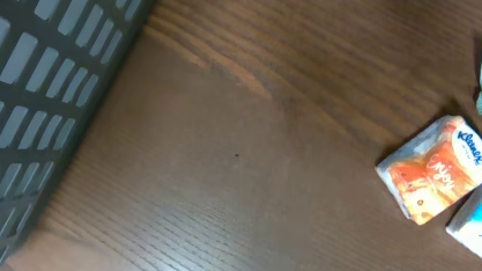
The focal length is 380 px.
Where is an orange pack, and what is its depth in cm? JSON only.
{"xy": [440, 165], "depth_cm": 27.4}
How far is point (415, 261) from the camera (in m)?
0.31
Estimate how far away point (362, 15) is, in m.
0.31
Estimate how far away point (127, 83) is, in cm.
32.3
